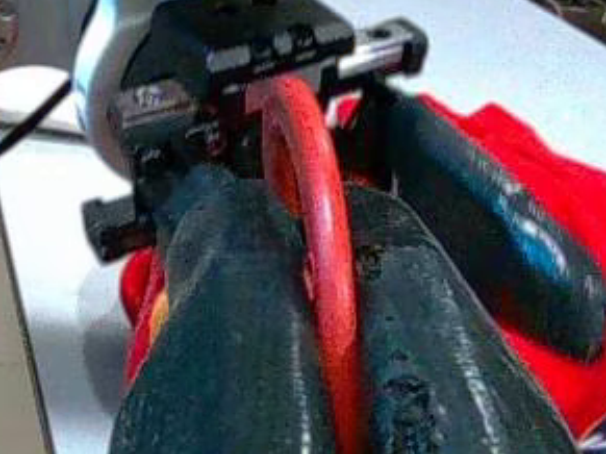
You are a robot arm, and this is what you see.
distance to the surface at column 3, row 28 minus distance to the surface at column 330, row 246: 17.5 centimetres.
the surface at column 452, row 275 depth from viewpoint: 7.3 centimetres.
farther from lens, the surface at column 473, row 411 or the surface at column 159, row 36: The surface at column 159, row 36.
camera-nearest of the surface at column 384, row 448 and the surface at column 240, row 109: The surface at column 384, row 448.
